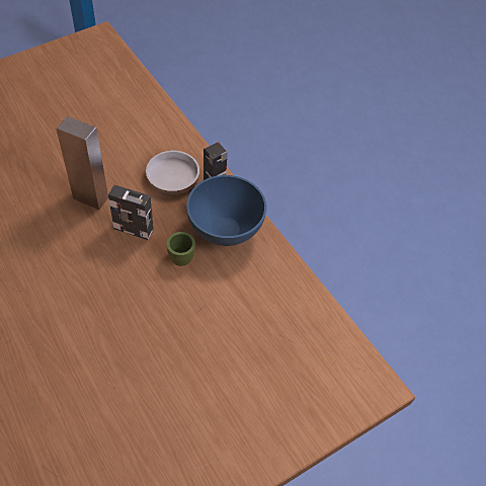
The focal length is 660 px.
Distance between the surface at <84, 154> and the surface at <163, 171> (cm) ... 19.2
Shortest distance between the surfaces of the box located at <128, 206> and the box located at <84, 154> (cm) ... 4.1
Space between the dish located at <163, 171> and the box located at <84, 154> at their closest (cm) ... 7.3
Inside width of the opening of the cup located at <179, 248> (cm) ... 3.6
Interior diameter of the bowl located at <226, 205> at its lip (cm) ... 12.1
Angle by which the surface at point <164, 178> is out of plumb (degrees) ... 90
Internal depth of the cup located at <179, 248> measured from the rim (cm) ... 3.3
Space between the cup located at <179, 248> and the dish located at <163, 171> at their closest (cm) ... 10.2
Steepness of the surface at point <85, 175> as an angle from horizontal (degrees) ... 90
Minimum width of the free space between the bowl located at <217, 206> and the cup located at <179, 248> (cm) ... 0.9
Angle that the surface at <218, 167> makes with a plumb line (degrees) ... 0
